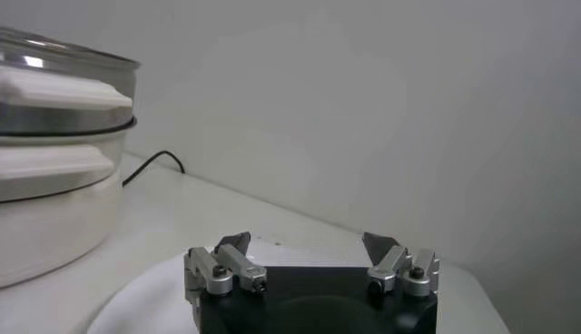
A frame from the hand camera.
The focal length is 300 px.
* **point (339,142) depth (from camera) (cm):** 56
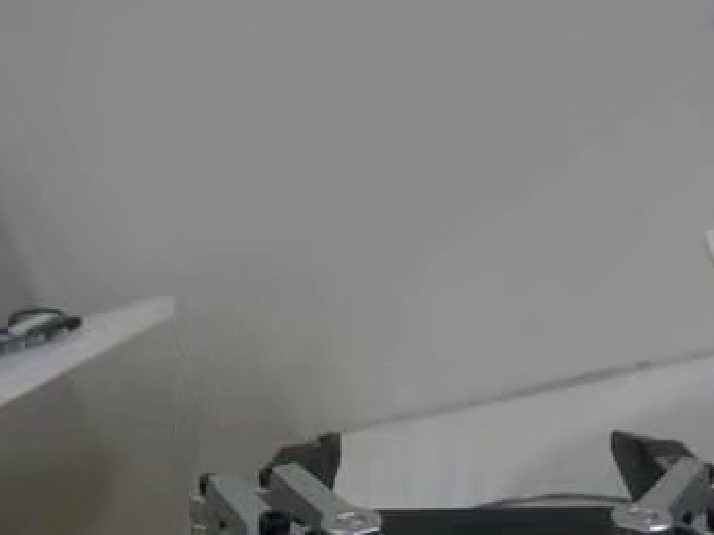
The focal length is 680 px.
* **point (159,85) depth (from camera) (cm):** 76
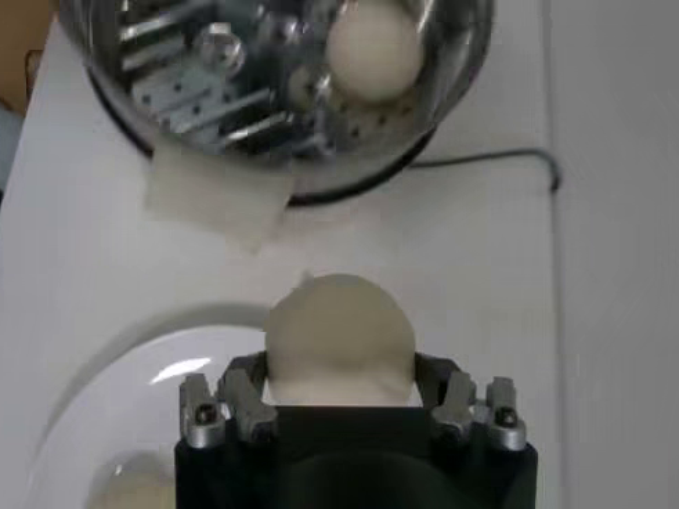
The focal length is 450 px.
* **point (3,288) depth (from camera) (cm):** 41
